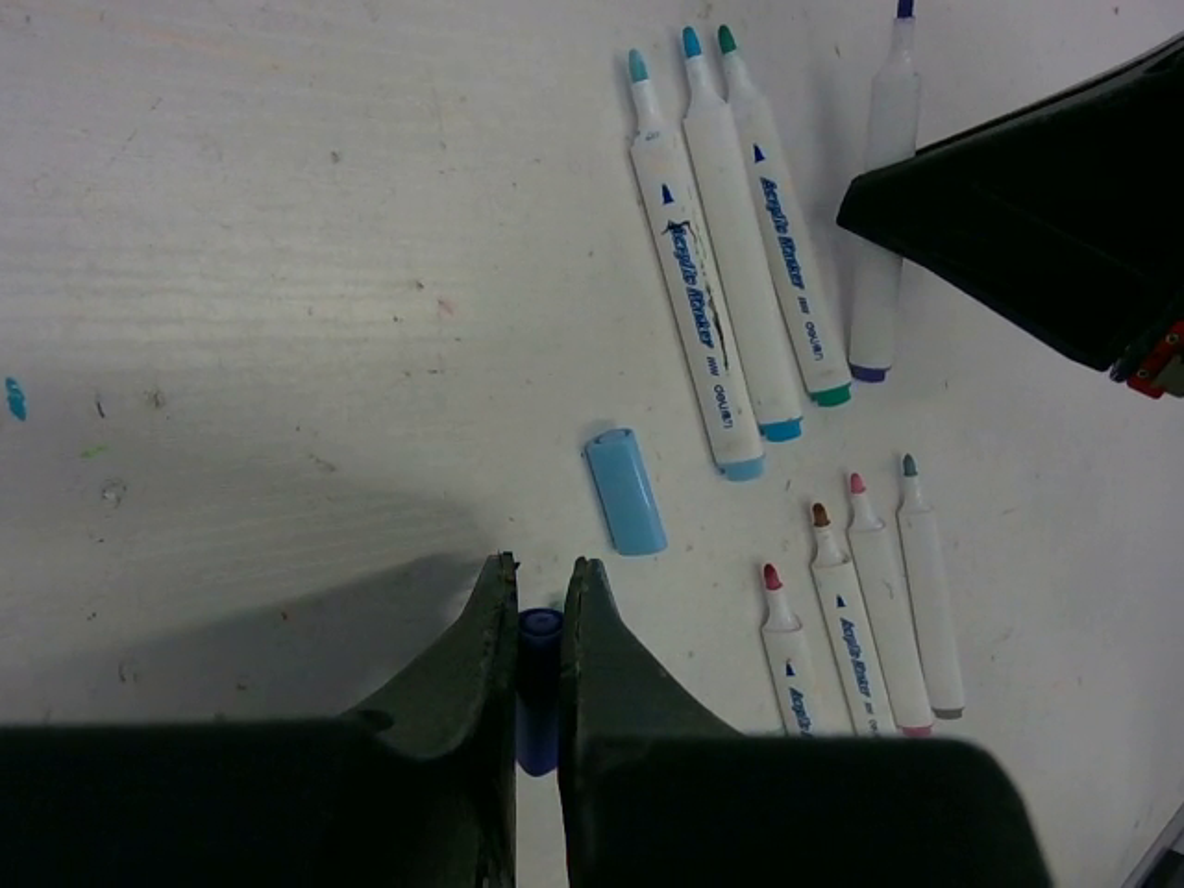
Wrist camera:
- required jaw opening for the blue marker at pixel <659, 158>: 0.5 in.
